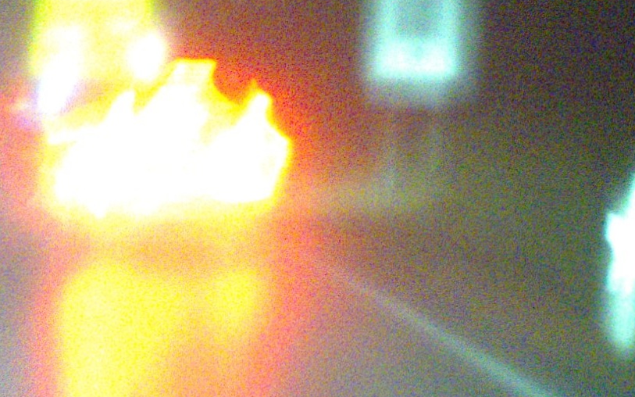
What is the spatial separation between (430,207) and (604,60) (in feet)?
9.99

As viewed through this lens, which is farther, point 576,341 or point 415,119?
point 415,119

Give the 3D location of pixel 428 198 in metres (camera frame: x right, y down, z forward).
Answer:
(1.49, 0.01, 36.11)

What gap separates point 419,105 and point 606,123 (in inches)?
217

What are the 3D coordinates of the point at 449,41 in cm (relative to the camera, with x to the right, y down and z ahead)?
(178, -209, 3602)

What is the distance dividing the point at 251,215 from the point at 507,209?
10.7 m

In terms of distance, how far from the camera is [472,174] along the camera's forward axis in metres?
36.1

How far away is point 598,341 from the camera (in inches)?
663

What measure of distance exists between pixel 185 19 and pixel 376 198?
36256mm

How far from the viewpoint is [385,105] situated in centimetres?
3608

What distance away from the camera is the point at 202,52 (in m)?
71.9

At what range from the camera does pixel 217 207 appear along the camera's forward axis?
25754 millimetres

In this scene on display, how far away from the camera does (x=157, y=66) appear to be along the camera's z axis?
7188 cm

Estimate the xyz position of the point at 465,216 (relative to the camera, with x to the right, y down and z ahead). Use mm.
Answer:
(1981, 241, 35833)

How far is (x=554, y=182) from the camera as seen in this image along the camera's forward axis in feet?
121

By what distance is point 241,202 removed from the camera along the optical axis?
84.6 feet

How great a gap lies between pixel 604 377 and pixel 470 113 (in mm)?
20803

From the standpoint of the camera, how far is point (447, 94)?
118 ft

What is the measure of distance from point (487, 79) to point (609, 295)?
15.5 meters
